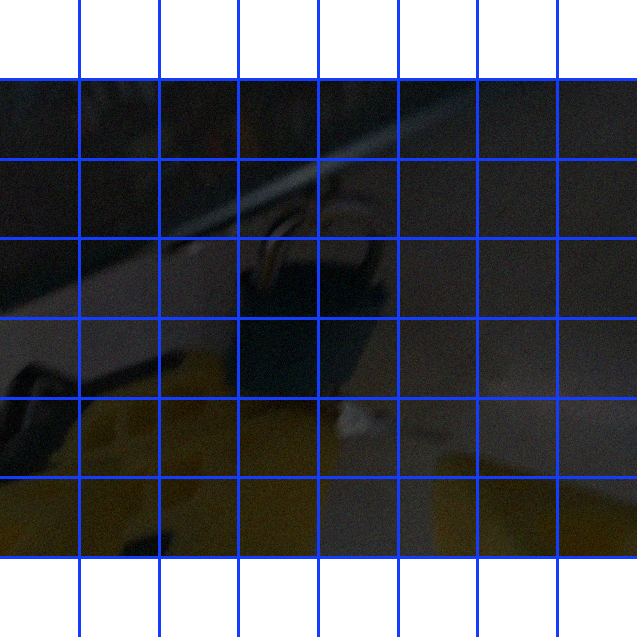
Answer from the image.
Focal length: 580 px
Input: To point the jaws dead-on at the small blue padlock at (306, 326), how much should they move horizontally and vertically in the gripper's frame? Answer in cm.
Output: 0.5 right / 2.2 up
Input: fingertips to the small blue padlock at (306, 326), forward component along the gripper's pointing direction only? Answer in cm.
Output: 1.3
